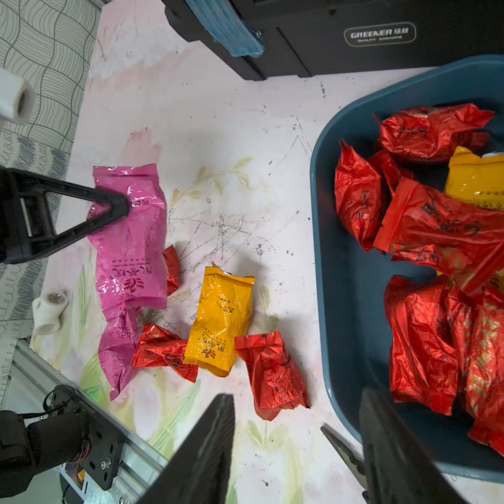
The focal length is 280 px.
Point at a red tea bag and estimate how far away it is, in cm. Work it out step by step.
Pixel: (274, 373)
Opposite edges: (249, 380), (297, 364)
Span in the image = √((297 − 249)² + (380 − 364)²) = 51 px
True span ≈ 4.8 cm
Distance = focal length × true span ÷ span in the image = 280 × 4.8 ÷ 51 = 26.4 cm
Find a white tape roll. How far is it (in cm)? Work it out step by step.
Pixel: (47, 305)
Opposite edges: (49, 292), (50, 333)
Span in the image = √((50 − 49)² + (333 − 292)²) = 41 px
True span ≈ 7.2 cm
Distance = focal length × true span ÷ span in the image = 280 × 7.2 ÷ 41 = 49.2 cm
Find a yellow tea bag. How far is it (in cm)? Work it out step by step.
Pixel: (224, 307)
Opposite edges: (209, 370), (232, 275)
Span in the image = √((232 − 209)² + (370 − 275)²) = 98 px
True span ≈ 10.3 cm
Distance = focal length × true span ÷ span in the image = 280 × 10.3 ÷ 98 = 29.4 cm
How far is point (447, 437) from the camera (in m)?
0.193
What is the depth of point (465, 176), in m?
0.202
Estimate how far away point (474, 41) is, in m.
0.223
